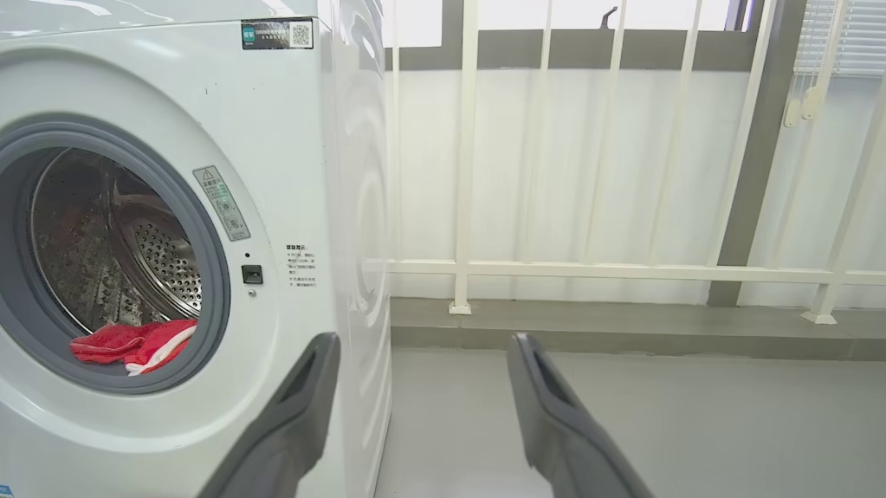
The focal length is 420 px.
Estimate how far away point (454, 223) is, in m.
1.457
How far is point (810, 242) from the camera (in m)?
1.282
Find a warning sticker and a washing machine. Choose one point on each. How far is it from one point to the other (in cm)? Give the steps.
Warning sticker: at (208, 176), depth ≈ 45.1 cm
Washing machine: at (119, 137), depth ≈ 44.5 cm
Difference in the image plane ≈ 10.2 cm
Depth difference = 45.1 - 44.5 = 0.6 cm
Distance = √(difference in the image plane² + depth difference²) = √(10.2² + 0.6²) = 10.2 cm
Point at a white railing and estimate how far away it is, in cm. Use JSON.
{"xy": [836, 275], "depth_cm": 127.0}
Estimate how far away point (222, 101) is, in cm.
40.7
